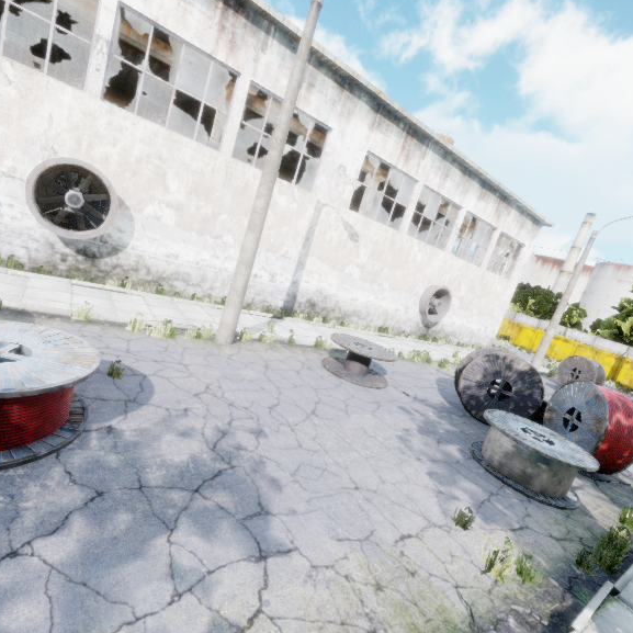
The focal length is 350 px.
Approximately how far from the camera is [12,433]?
12.1ft

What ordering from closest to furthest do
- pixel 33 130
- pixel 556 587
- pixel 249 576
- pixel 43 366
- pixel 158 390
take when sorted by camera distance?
pixel 249 576
pixel 43 366
pixel 556 587
pixel 158 390
pixel 33 130

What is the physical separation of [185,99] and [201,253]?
15898mm

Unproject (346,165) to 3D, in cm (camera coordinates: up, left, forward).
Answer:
(650, -125, 1515)

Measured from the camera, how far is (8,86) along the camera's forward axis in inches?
349

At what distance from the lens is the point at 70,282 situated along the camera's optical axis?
10337 mm

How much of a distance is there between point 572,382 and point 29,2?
2670 centimetres

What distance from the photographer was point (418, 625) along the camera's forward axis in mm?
3373

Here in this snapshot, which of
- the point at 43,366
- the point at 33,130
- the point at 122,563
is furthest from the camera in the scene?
the point at 33,130

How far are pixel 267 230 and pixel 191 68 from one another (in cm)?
675

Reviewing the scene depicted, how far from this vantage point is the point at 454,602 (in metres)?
3.77

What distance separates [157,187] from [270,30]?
6569 millimetres

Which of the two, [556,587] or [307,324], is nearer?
[556,587]

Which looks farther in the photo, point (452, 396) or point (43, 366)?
point (452, 396)

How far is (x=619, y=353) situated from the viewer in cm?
3497

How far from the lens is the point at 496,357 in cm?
966

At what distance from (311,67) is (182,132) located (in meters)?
15.4

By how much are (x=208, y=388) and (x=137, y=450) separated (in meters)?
2.30

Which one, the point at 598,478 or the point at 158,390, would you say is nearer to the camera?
the point at 158,390

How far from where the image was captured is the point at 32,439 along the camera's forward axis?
3.88 m

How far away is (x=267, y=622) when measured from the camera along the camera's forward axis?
2943mm

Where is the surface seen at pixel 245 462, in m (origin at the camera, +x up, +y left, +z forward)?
(-2.05, 1.01, 4.90)

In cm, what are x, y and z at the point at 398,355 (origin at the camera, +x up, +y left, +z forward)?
(-168, -348, 1501)
